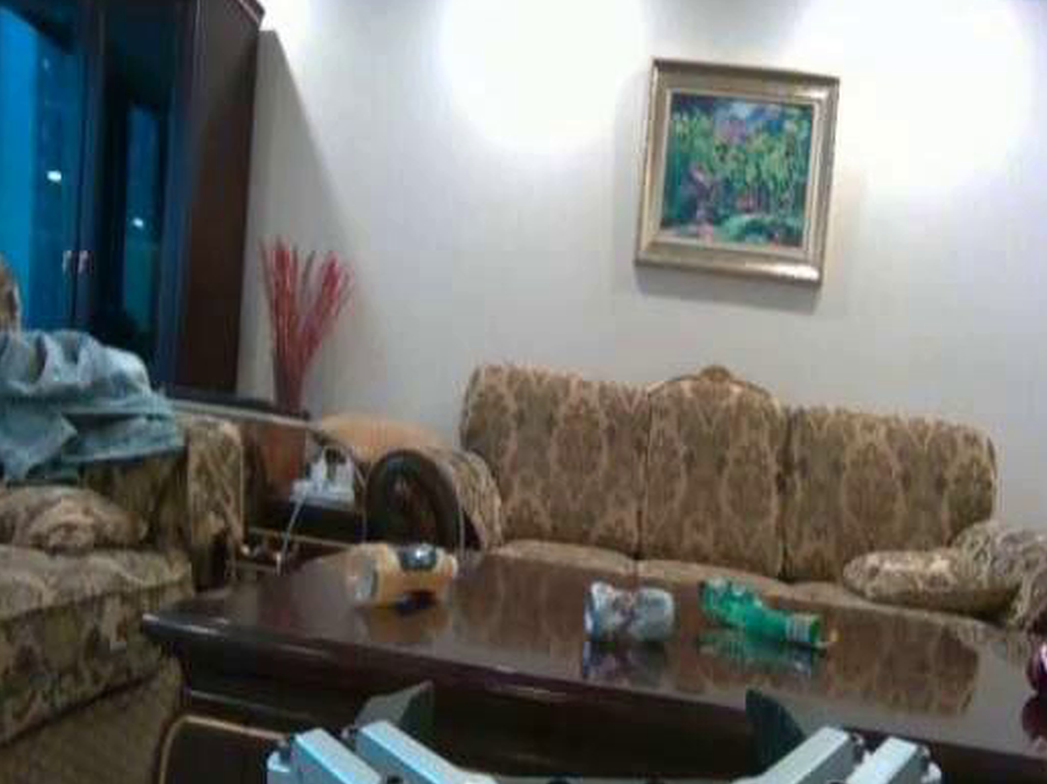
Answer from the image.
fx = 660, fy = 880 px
Question: Am I right that the framed painting is wider than 0.41 m? (yes/no)
Answer: yes

Question: distance from camera to the framed painting in meters?
Answer: 2.83

